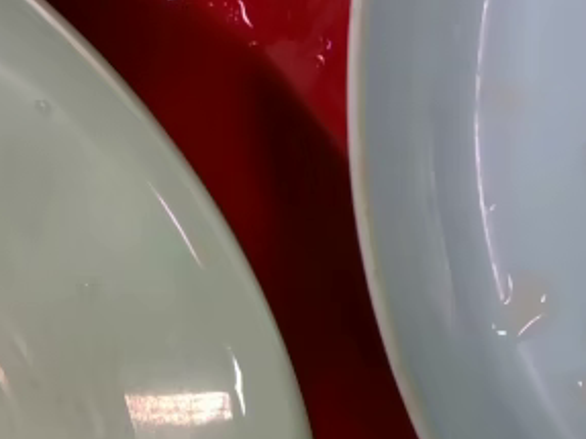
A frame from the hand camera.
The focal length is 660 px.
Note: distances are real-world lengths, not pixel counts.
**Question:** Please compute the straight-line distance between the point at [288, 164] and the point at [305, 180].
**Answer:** 3mm.

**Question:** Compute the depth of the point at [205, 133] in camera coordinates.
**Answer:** 96mm.

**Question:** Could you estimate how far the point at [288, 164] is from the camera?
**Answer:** 94mm.

